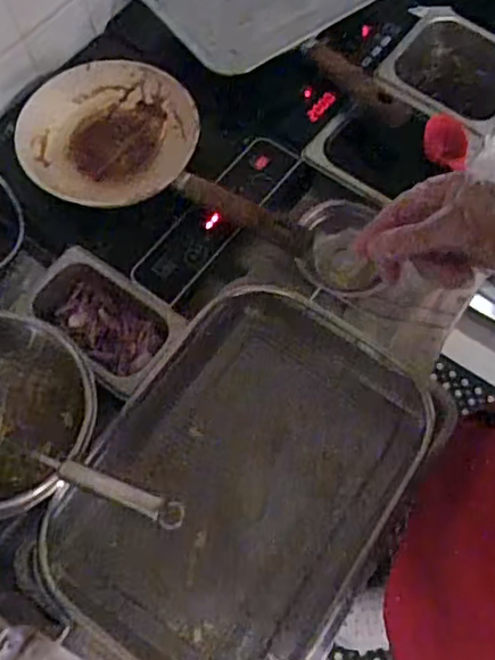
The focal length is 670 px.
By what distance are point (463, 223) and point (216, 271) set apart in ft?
1.177

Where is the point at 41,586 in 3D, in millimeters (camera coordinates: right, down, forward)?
(-183, 229, 632)

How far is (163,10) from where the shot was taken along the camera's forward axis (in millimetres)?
831

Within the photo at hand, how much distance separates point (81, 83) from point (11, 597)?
22.72 inches

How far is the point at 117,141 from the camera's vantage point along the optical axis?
0.832 metres

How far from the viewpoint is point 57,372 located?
28.26 inches

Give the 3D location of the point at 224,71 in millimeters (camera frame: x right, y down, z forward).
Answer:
(-26, -317, 812)

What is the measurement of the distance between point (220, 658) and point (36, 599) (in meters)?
0.180

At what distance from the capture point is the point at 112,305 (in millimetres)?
761

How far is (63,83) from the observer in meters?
0.822

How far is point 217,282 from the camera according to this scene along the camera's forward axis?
779 millimetres

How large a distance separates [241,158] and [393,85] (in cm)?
22.3

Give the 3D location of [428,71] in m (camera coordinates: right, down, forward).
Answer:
(0.246, -0.352, 0.883)

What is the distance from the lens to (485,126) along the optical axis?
821mm

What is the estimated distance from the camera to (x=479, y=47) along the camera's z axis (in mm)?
889

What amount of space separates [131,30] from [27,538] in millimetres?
599

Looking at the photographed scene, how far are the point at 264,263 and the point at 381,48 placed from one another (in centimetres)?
35.1

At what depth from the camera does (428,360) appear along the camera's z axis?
0.729 meters
